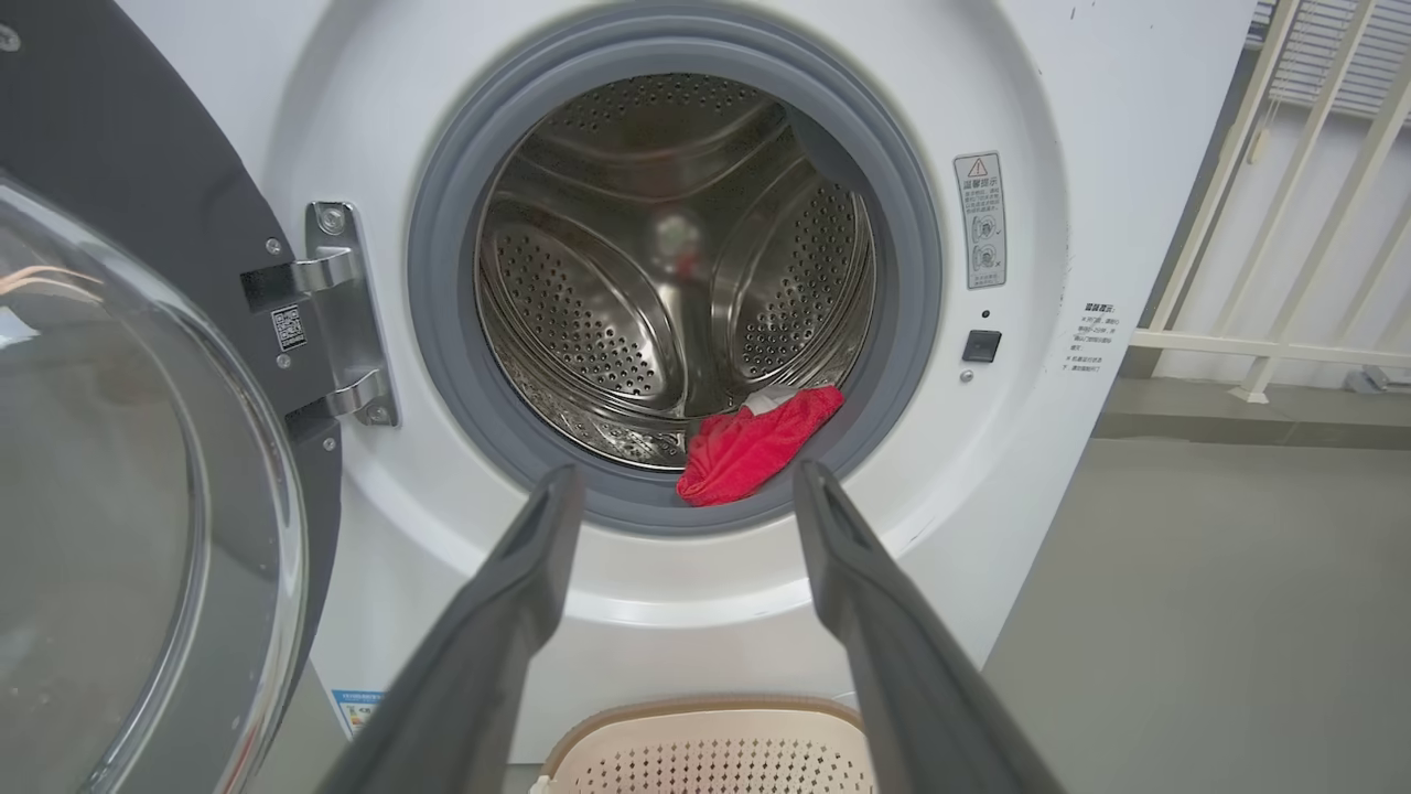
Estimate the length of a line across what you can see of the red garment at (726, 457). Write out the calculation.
Physical size ≈ 14.2 cm
Endpoints: (681, 496), (808, 388)
Size in the image = √((808 − 681)² + (496 − 388)²) = 167 px
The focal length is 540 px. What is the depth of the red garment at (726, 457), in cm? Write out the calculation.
Distance from the camera = focal length × physical size / size in the image = 540 × 14.2 / 167 = 45.9 cm
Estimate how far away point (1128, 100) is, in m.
0.29
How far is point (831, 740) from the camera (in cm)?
48.7
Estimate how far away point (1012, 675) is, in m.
0.70
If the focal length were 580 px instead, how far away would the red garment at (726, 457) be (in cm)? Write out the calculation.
Distance from the camera = focal length × physical size / size in the image = 580 × 14.2 / 167 = 49.3 cm
